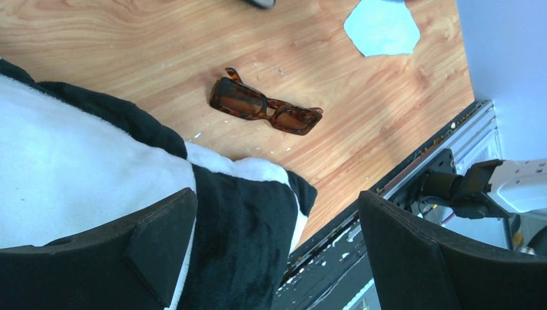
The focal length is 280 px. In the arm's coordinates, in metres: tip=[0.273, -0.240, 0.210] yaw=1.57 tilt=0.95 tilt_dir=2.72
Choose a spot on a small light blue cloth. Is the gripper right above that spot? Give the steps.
Small light blue cloth: at (380, 28)
Spot straight below the gripper: (215, 174)
Error right in the image ≈ 0.298 m
Error up in the image ≈ 0.224 m
Image right, in the arm's axes = (cos(yaw), sin(yaw)) = (cos(1.57), sin(1.57)) = (0.001, 1.000)
Image up, in the arm's axes = (-sin(yaw), cos(yaw)) = (-1.000, 0.001)
Move = error right × image right + error up × image up = 0.298 × (0.001, 1.000) + 0.224 × (-1.000, 0.001) = (-0.224, 0.298) m
Target = tip + move = (0.273, -0.240) + (-0.224, 0.298) = (0.049, 0.058) m
Length of the move = √((-0.224)² + 0.298²) = 0.373 m
Lined up (within 0.02 m)? 0.373 ≥ 0.02, so no
